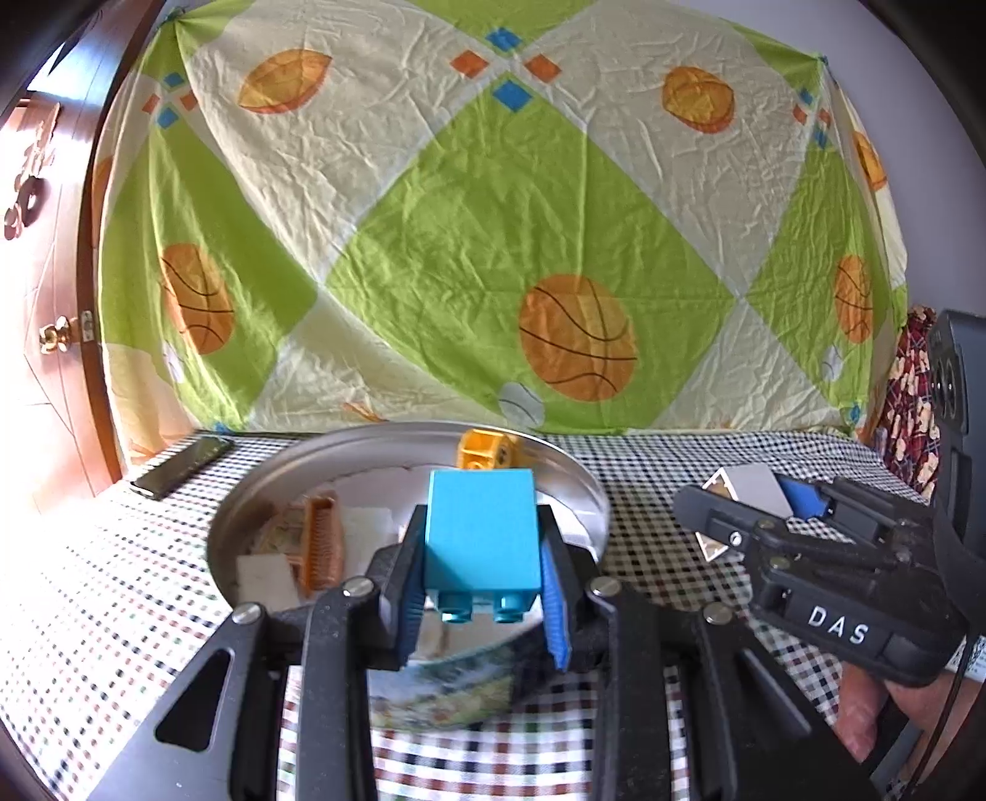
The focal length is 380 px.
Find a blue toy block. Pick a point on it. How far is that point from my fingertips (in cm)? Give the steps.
Where the fingertips would meet: pixel (481, 519), depth: about 13.1 cm
Blue toy block: pixel (480, 532), depth: about 10.0 cm
Ahead = object depth - fingertip depth = 10.0 - 13.1 = -3.1 cm
Right of the fingertips: about 0.0 cm
Down from the fingertips: about -0.4 cm
Straight-line distance = sqrt(ahead^2 + right^2 + down^2) = sqrt((-3.1)^2 + 0.0^2 + (-0.4)^2) = 3.1 cm
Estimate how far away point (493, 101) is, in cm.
32.3
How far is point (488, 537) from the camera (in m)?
0.099
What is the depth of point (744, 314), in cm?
42.2
